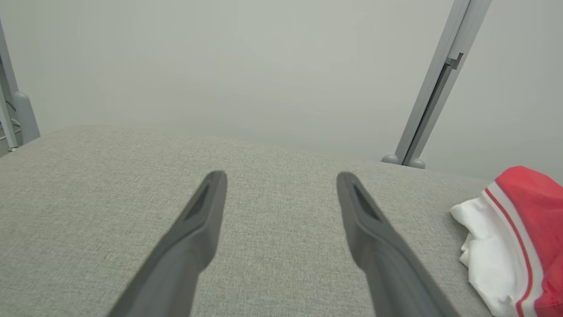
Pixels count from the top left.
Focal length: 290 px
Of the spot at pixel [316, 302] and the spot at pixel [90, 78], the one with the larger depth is the spot at pixel [90, 78].
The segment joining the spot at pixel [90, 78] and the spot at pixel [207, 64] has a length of 30.3 cm.
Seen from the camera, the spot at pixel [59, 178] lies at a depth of 30.6 cm.
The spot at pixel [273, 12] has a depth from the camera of 60.4 cm.
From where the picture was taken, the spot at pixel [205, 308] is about 19.9 cm away.
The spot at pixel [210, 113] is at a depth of 73.1 cm.
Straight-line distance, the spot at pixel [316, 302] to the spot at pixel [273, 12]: 56.7 cm.
